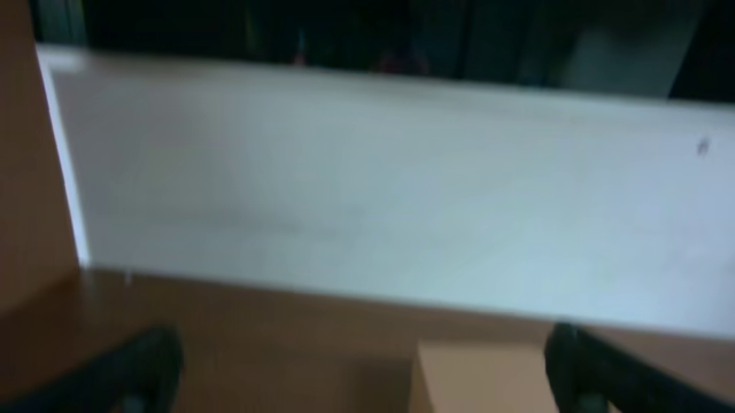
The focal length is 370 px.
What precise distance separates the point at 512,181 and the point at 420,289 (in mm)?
251

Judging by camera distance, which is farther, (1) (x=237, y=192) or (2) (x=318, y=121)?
(1) (x=237, y=192)

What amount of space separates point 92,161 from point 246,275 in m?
0.33

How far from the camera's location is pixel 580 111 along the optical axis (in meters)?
0.57

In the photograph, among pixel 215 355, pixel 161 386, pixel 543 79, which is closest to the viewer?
pixel 161 386

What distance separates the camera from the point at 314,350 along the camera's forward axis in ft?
1.80

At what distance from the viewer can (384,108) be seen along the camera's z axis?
58.4 cm

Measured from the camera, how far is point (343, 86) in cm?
57.7

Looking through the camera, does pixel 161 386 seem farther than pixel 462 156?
No

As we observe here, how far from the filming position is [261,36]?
0.64 m

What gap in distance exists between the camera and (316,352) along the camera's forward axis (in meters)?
0.54

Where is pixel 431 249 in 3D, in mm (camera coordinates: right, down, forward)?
(109, 74, 658)

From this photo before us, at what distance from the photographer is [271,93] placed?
1.929 ft

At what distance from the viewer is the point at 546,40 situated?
0.62 metres

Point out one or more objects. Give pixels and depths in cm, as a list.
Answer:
- brown side panel (28,172): 57.7 cm
- container (482,380): 37.5 cm

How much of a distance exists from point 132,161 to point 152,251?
174 millimetres

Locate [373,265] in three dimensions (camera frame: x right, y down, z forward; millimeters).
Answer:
(8, 105, 676)

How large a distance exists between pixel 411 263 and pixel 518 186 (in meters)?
0.22
